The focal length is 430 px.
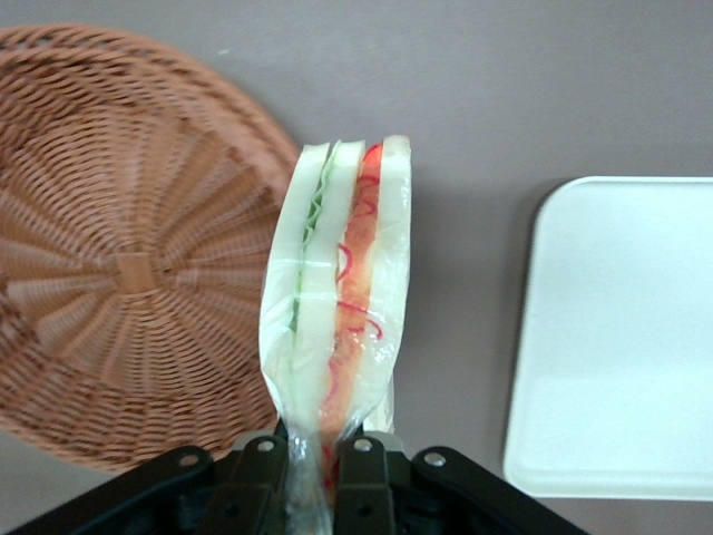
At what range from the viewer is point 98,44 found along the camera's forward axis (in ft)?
0.722

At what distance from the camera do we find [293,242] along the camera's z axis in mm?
144

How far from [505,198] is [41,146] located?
1.020 feet

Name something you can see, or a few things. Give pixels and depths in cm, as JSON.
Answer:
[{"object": "sandwich", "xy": [334, 334], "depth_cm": 13.1}, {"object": "tray", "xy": [624, 334], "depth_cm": 32.6}, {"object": "basket", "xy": [123, 256], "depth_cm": 30.2}]

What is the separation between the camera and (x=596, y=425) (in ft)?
1.151

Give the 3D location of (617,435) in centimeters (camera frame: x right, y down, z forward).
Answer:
(21.3, 13.3, 35.3)

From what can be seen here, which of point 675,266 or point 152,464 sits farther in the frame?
point 675,266

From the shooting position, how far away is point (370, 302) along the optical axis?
0.134 meters

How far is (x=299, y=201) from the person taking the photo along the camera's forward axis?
6.09 inches

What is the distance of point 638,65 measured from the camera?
0.270 metres

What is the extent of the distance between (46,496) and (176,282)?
262mm

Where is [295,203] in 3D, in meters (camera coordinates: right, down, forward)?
(-0.023, -0.025, 0.154)

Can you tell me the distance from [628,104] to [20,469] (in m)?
0.562

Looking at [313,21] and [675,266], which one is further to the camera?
[675,266]

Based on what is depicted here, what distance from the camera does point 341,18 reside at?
0.266 m

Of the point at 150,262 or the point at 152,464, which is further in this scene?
the point at 150,262

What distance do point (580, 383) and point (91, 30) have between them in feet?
1.294

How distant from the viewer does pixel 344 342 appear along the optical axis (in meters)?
0.130
